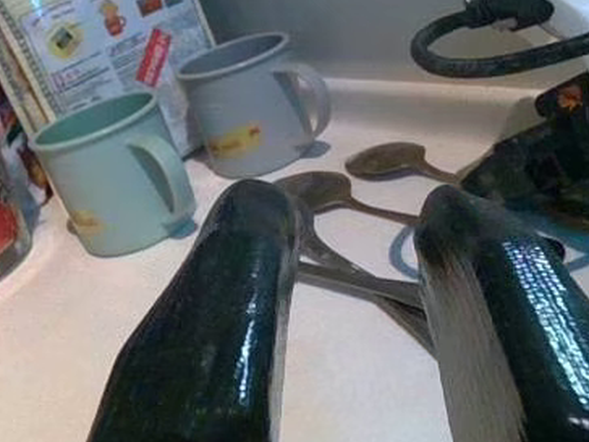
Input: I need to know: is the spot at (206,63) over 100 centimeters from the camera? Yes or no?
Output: No.
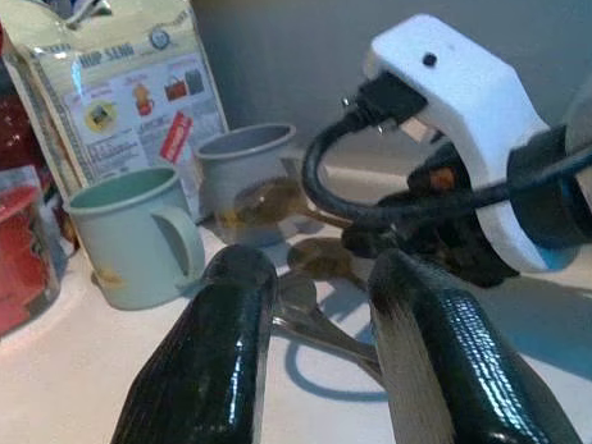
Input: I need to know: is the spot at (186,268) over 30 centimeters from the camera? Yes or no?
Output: Yes.
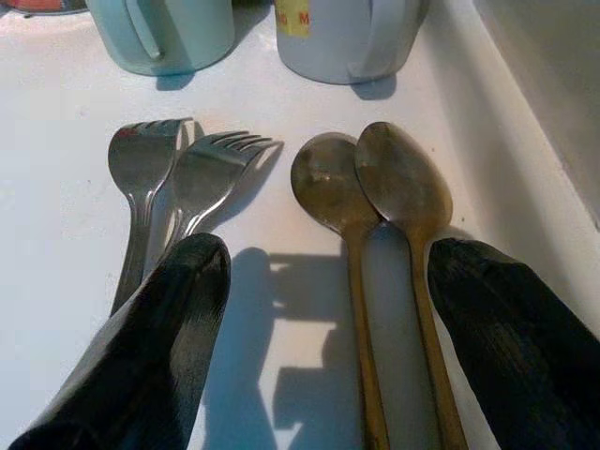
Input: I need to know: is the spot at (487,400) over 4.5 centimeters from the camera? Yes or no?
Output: Yes.
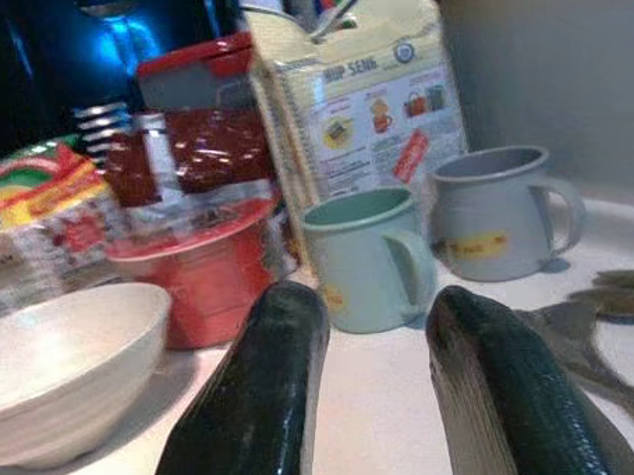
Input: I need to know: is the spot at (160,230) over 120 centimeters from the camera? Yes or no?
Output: No.
